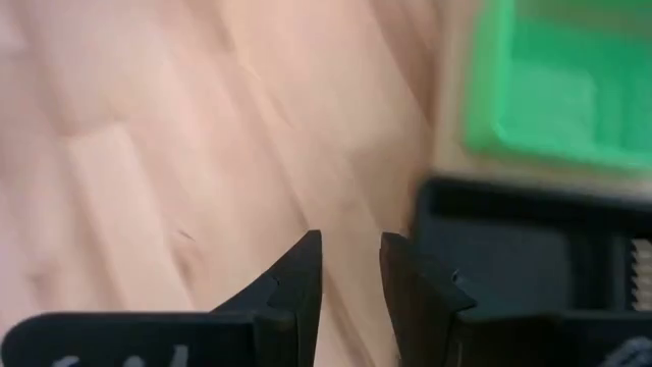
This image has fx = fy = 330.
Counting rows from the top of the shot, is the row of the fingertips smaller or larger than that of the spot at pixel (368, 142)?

The row number is larger for the fingertips.

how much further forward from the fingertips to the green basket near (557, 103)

The green basket near (557, 103): 15.1 cm.

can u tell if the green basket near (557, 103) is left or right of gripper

Right, no doubt.

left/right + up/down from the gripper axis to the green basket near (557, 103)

Shift 16.0 cm to the right and 2.7 cm up.

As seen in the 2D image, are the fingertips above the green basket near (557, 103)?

No.

